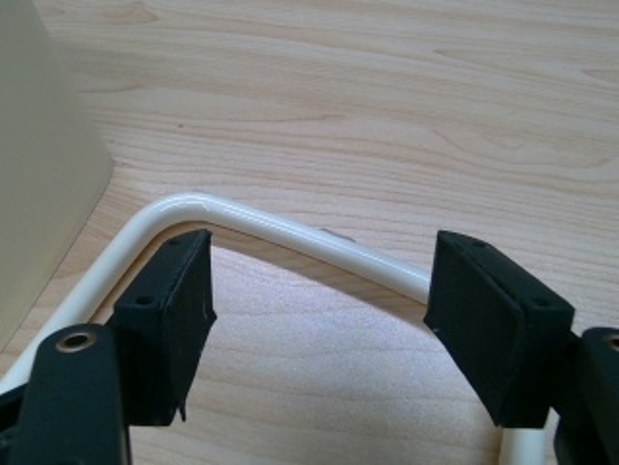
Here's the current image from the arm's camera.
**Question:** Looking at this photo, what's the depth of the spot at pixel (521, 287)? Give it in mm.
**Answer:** 74 mm.

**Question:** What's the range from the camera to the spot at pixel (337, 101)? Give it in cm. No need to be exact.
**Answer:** 22 cm.

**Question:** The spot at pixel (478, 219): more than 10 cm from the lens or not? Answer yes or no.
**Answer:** Yes.

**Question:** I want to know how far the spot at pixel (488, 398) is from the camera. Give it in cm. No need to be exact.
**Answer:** 8 cm.

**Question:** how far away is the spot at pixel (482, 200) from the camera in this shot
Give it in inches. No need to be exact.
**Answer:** 7 in.

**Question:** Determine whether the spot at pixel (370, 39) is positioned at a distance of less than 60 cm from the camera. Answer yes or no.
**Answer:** Yes.

